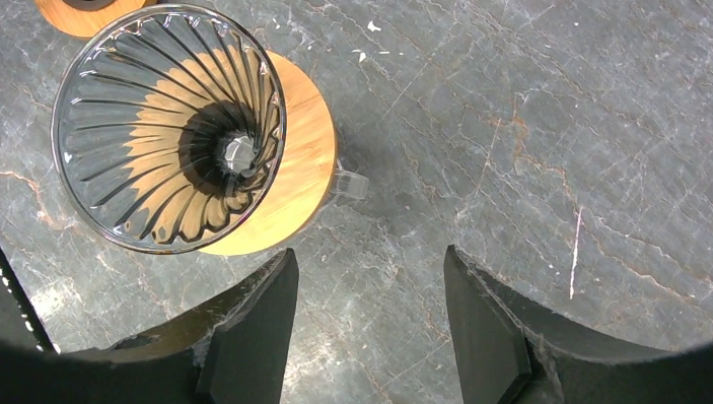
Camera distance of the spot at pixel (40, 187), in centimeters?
About 36.6 cm.

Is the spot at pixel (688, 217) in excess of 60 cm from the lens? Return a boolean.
False

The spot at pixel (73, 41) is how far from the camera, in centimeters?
About 37.1 cm.

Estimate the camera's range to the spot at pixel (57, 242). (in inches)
About 14.2 in.

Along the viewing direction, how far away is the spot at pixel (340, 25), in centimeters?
About 34.7 cm.

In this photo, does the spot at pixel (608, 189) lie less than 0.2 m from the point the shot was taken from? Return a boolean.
False

